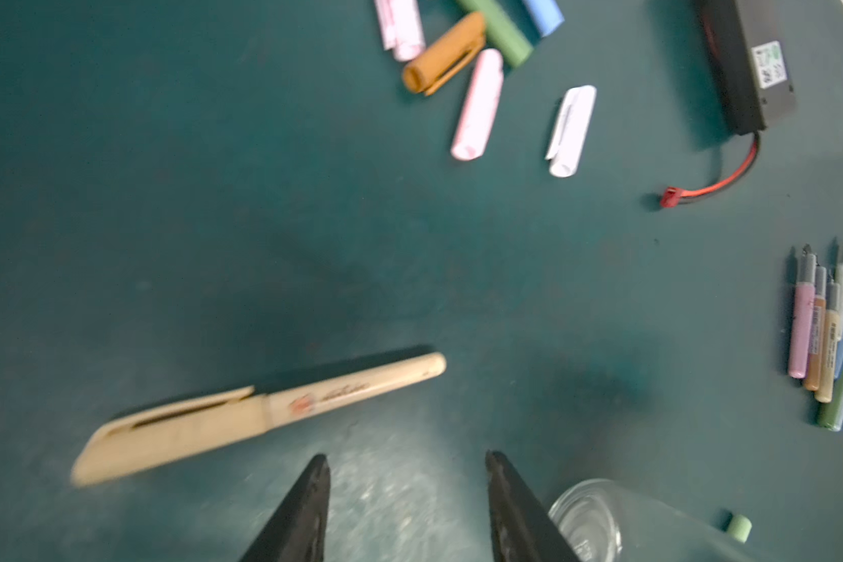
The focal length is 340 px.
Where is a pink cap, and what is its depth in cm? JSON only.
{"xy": [477, 117], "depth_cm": 18.0}
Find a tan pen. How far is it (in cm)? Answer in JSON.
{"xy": [142, 440], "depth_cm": 11.6}
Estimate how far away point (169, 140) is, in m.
0.135
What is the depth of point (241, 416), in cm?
12.8
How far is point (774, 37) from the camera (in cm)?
28.4
